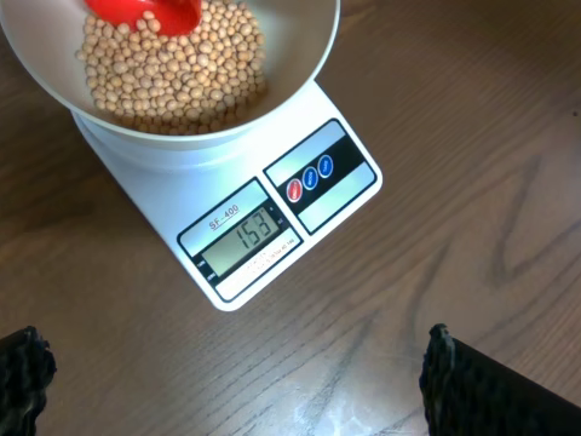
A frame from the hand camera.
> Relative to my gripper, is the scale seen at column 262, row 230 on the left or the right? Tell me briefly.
Right, no doubt.
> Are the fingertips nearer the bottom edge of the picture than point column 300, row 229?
Yes.
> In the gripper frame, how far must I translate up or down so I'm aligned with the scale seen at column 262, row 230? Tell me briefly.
Move 50 mm down.
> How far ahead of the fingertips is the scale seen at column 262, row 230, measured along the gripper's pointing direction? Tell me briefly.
161 mm more.
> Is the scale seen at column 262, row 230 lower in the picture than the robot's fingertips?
No.
